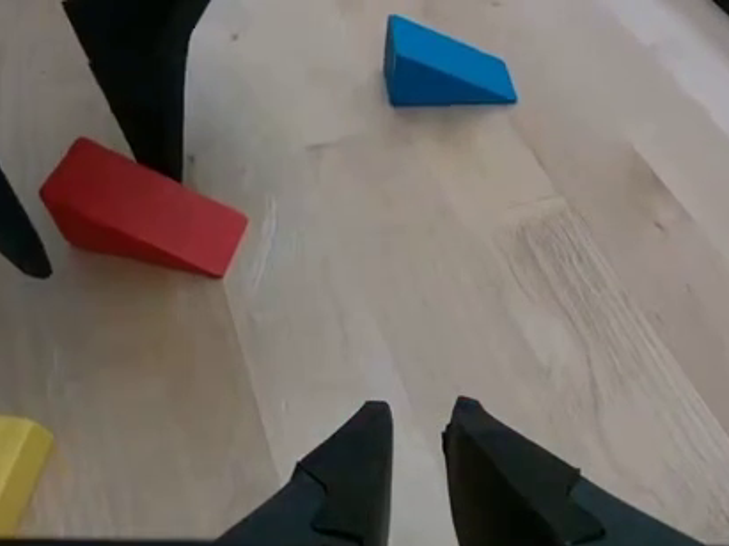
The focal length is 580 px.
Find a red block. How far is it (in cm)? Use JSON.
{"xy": [126, 213], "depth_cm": 19.6}
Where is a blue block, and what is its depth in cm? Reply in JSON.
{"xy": [442, 73], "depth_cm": 24.8}
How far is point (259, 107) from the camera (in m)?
0.256
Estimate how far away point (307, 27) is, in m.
0.290
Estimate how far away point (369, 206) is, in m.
0.229
